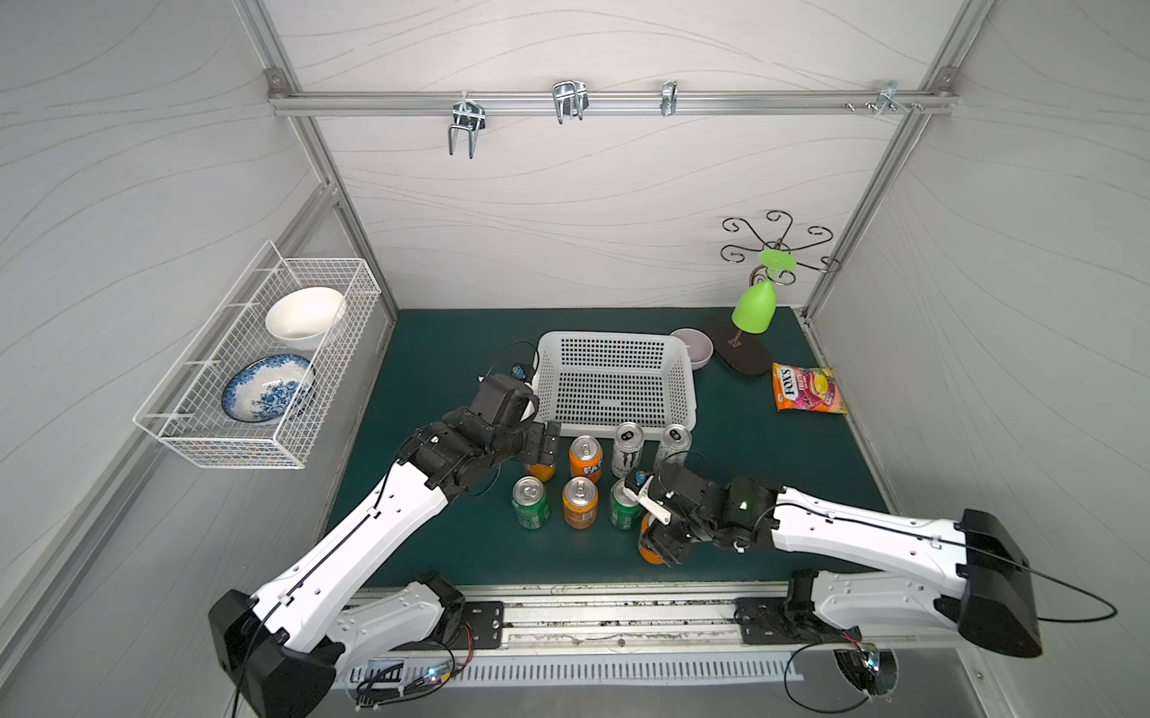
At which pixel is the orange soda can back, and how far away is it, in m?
(581, 493), 0.789 m
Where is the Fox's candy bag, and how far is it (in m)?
(795, 388), 1.046 m
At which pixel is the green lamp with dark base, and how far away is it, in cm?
(748, 352), 114.0 cm
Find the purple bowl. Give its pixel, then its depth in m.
(700, 345), 1.121 m
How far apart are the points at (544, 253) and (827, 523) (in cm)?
87.5
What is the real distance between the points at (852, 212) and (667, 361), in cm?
56.5
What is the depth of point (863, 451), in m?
1.00
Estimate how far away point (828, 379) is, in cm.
106.0
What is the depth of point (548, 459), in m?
0.67
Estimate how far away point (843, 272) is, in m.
1.14
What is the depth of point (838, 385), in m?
1.15
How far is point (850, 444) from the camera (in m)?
1.00
